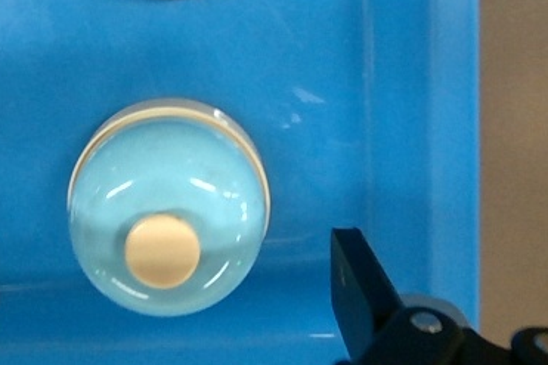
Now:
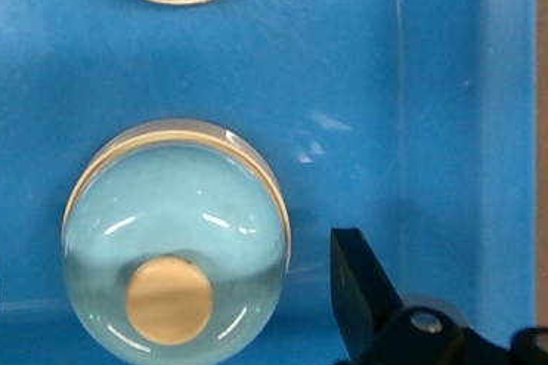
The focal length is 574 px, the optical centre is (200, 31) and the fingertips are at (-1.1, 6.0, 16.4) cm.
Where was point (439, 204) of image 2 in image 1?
[398, 172]
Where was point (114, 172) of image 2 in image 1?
[113, 144]
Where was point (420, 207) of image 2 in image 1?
[383, 174]
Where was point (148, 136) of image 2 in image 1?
[143, 113]
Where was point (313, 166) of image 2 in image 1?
[292, 133]
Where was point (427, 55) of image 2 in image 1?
[388, 41]
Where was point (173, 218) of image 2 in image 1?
[165, 181]
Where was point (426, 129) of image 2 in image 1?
[387, 106]
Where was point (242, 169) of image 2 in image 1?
[227, 141]
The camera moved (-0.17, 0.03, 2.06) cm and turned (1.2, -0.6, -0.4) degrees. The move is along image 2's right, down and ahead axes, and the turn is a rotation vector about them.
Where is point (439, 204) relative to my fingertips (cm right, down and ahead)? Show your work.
In image 1: (398, 172)
Lens distortion: small
Corrected for the turn = (398, 172) rotated by (-1.2, 0.6, 0.4) degrees = (405, 187)
Disparity in x = 405 − 439 = -34 px
Pixels from centre = 405 − 200 = 205 px
Depth = (focal length × move right − pixels from centre × move ahead) / disparity = (574 × (-0.17) − 205 × 2.06) / (-34) = (-97.58 − 422.3) / (-34) = -519.88 / (-34) = 15.3 cm
Right of the camera = (x − centre x) × depth / focal length = (439 − 200) × 15.3 / 574 = 6.4 cm
Down from the camera = (y − centre y) × depth / focal length = (204 − 31) × 15.3 / 574 = 4.6 cm
From the fingertips = (right, down, depth) − fingertips = (6.4, 4.6, 15.3) − (-1.1, 6.0, 16.4) = (7.5, -1.4, -1.1) cm
Would closing now pinch that exact spot? no
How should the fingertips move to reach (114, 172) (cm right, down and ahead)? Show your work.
In image 1: (113, 144)
Lens distortion: small
Corrected for the turn = (113, 144) rotated by (-1.2, 0.6, 0.4) degrees = (118, 156)
Disparity in y = 156 − 172 = -16 px
Pixels from centre = 156 − 31 = 125 px
Depth = (focal length × move down − pixels from centre × move ahead) / disparity = (574 × 0.03 − 125 × 2.06) / (-16) = (17.22 − 257.5) / (-16) = -240.28 / (-16) = 15.0 cm
Right of the camera = (x − centre x) × depth / focal length = (114 − 200) × 15.0 / 574 = -2.2 cm
Down from the camera = (y − centre y) × depth / focal length = (172 − 31) × 15.0 / 574 = 3.7 cm
From the fingertips = (right, down, depth) − fingertips = (-2.2, 3.7, 15.0) − (-1.1, 6.0, 16.4) = (-1.1, -2.3, -1.4) cm
Would closing now pinch that exact spot? no
